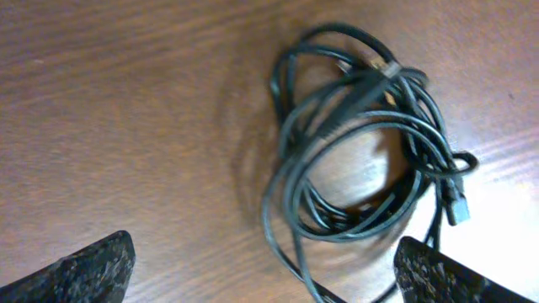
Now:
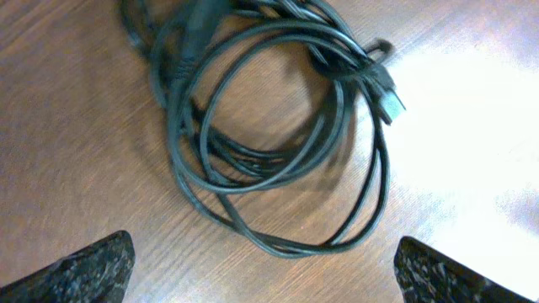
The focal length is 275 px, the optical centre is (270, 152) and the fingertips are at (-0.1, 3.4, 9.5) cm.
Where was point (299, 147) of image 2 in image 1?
[365, 214]
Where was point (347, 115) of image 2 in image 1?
[415, 202]
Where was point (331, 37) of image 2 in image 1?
[433, 138]
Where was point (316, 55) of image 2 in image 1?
[410, 143]
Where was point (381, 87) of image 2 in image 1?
[457, 192]
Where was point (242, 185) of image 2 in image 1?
[312, 232]
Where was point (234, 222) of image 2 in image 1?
[298, 263]
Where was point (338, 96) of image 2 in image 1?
[414, 184]
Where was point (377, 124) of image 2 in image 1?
[438, 218]
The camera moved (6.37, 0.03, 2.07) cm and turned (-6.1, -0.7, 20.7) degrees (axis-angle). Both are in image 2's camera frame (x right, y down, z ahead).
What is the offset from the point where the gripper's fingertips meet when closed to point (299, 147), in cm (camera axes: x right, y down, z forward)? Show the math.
Match in image 1: (365, 214)
Lens distortion: small
Without the rotation = (365, 214) rotated by (6.1, 0.7, -20.7) degrees = (378, 147)
Disparity in x = 378 - 299 = 79 px
Pixels from centre = 378 - 270 = 108 px
Depth = (focal length * move right - pixels from centre * move ahead) / disparity = (275 * 6.37 - 108 * 2.07) / 79 = (1751.75 - 223.56) / 79 = 1528.19 / 79 = 19.3 cm
Right of the camera = (x - centre x) * depth / focal length = (299 - 270) * 19.3 / 275 = 2.0 cm
Down from the camera = (y - centre y) * depth / focal length = (147 - 152) * 19.3 / 275 = -0.4 cm
From the fingertips = (right, down, depth) - fingertips = (2.0, -0.4, 19.3) - (-0.1, 3.4, 9.5) = (2.1, -3.8, 9.8) cm
Is that point where the fingertips would close? no
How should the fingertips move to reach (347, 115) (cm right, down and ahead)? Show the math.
Match in image 1: (415, 202)
Lens distortion: small
Without the rotation = (415, 202) rotated by (6.1, 0.7, -20.7) degrees = (422, 118)
Disparity in x = 422 - 347 = 75 px
Pixels from centre = 422 - 270 = 152 px
Depth = (focal length * move right - pixels from centre * move ahead) / disparity = (275 * 6.37 - 152 * 2.07) / 75 = (1751.75 - 314.64) / 75 = 1437.11 / 75 = 19.2 cm
Right of the camera = (x - centre x) * depth / focal length = (347 - 270) * 19.2 / 275 = 5.4 cm
Down from the camera = (y - centre y) * depth / focal length = (115 - 152) * 19.2 / 275 = -2.6 cm
From the fingertips = (right, down, depth) - fingertips = (5.4, -2.6, 19.2) - (-0.1, 3.4, 9.5) = (5.5, -6.0, 9.7) cm
Is that point where the fingertips would close? no
